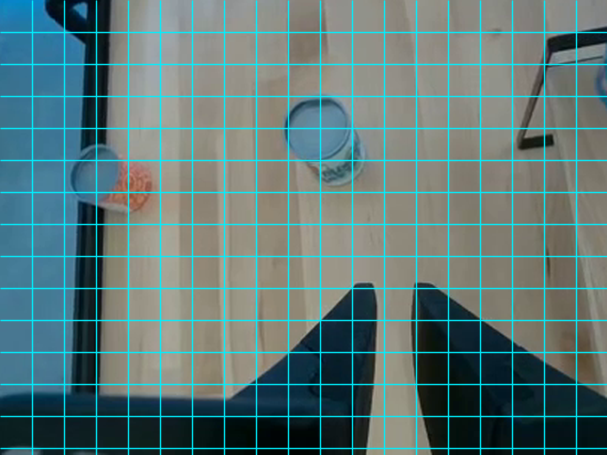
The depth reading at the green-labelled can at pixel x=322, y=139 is 44.6 centimetres.
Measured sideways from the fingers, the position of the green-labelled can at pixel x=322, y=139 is 3.4 centimetres to the left.
